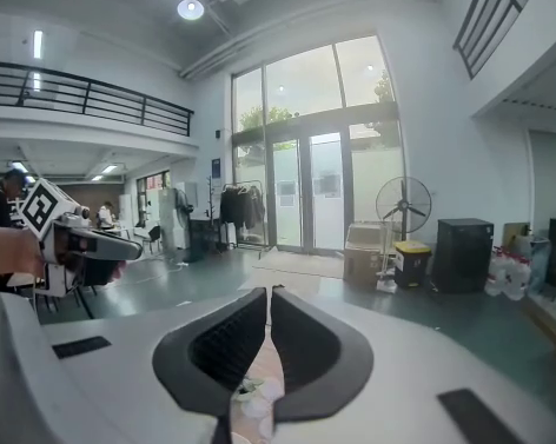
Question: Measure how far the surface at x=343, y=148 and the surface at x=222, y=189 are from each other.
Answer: ~2.59 m.

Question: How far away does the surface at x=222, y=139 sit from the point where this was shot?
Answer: ~3.50 m.

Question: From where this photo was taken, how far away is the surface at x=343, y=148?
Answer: ~2.85 m.

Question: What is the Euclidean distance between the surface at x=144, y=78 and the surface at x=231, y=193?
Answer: ~3.25 m.

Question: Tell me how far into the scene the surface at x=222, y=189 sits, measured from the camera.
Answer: ~3.66 m.

